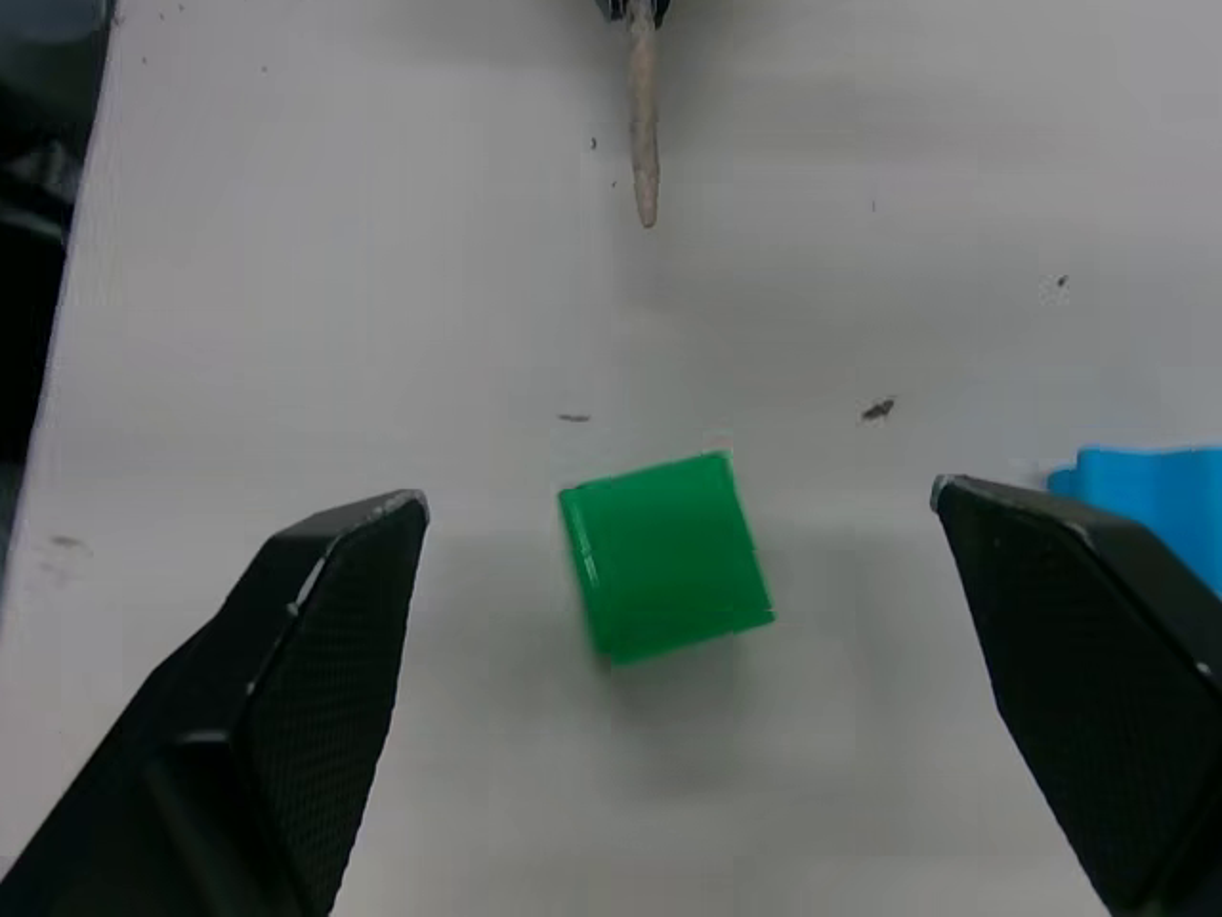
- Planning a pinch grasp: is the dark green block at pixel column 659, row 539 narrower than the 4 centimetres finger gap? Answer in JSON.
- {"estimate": true}
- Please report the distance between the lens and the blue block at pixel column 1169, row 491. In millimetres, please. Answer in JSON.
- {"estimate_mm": 122}
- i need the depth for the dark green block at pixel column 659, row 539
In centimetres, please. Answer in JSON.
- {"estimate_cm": 11.9}
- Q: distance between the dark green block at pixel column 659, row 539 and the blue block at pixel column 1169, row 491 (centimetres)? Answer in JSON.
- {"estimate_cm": 8.5}
